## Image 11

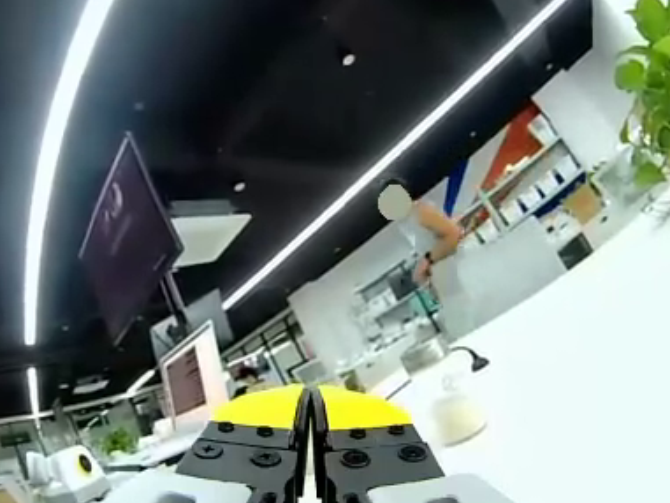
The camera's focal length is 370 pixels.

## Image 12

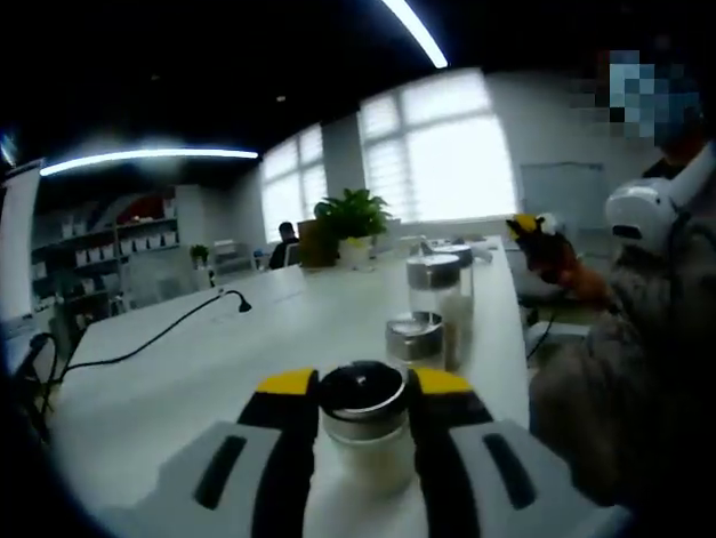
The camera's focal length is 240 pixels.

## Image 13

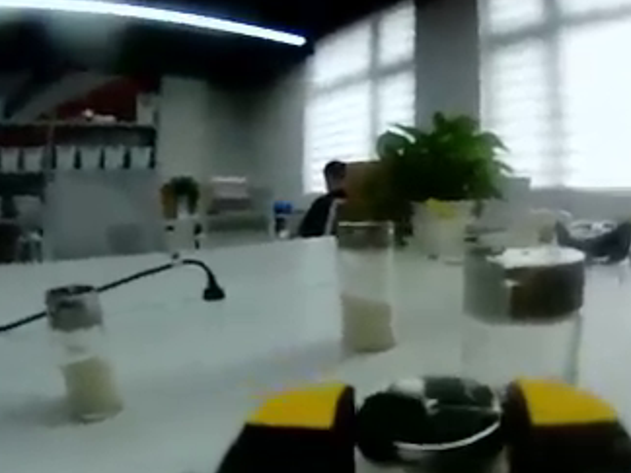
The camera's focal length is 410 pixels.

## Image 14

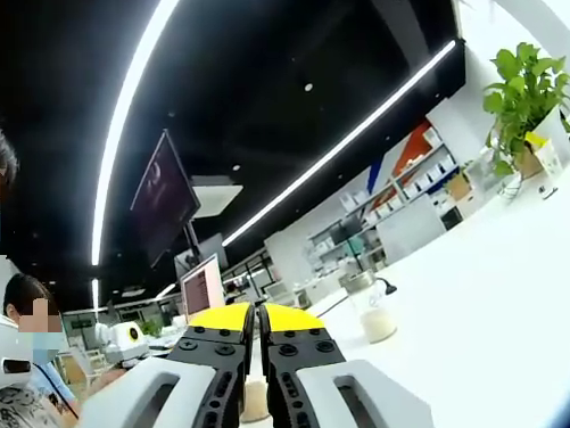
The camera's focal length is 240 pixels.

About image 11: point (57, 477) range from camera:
0.25 meters
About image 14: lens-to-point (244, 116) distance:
2.82 meters
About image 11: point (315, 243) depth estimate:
5.24 meters
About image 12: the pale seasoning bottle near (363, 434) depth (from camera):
0.09 meters
